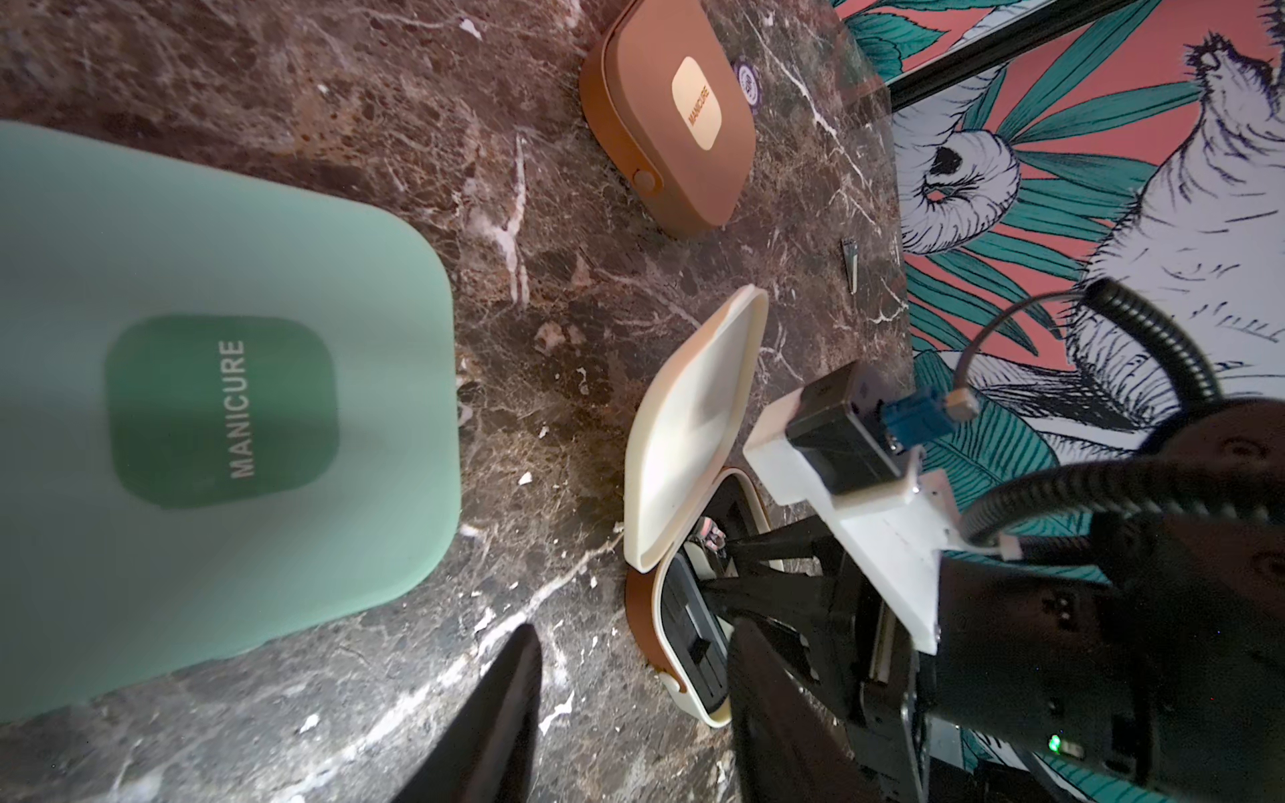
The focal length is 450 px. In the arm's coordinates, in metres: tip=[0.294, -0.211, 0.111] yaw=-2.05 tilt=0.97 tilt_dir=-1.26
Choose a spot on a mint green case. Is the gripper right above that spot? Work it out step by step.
Mint green case: pixel (208, 417)
Where the gripper would land: (438, 572)
Offset right in the picture: about -0.066 m
Offset up in the picture: about 0.045 m
Picture right, in the arm's axes = (cos(yaw), sin(yaw)) = (cos(-2.05), sin(-2.05)) = (-0.461, -0.887)
Picture up, in the arm's axes = (-sin(yaw), cos(yaw)) = (0.887, -0.461)
Move = offset right * picture right + offset up * picture up = -0.066 * (-0.461, -0.887) + 0.045 * (0.887, -0.461) = (0.070, 0.038) m
Goal = tip + move = (0.294, -0.211) + (0.070, 0.038) = (0.364, -0.173) m
Length of the move = sqrt(0.070^2 + 0.038^2) = 0.080 m
Lined up (within 0.02 m)? 0.080 >= 0.02, so no
